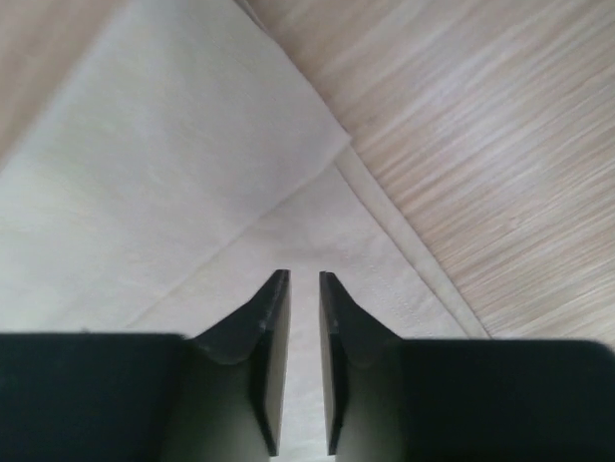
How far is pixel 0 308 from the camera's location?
0.220m

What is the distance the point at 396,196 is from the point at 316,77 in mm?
58

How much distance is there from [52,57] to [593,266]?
246 mm

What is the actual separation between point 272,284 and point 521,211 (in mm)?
112

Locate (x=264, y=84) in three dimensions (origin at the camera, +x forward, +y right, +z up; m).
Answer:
(0.151, -0.017, 0.057)

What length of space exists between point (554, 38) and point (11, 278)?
0.896 ft

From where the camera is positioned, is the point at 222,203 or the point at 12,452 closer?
the point at 12,452

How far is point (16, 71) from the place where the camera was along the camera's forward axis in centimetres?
16.1

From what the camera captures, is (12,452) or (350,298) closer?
(12,452)

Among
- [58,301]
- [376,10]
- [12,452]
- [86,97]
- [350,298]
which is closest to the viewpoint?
[12,452]

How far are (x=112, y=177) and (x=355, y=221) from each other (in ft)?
0.363

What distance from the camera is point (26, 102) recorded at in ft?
0.546

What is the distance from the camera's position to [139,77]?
0.510 ft

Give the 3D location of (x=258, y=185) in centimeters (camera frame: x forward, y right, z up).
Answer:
(16.9, -2.1, 2.0)

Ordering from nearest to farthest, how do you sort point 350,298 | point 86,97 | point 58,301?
point 350,298 → point 86,97 → point 58,301

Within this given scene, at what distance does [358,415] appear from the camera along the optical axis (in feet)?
0.186

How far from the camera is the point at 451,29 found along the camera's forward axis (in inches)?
5.41

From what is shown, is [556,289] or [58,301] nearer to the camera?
[556,289]

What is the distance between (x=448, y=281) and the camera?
181 millimetres

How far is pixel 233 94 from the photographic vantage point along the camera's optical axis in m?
0.154

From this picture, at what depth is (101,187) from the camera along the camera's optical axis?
178mm

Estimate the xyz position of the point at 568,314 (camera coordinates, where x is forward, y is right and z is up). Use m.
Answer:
(0.182, 0.124, -0.040)

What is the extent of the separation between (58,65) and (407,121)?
0.469 feet
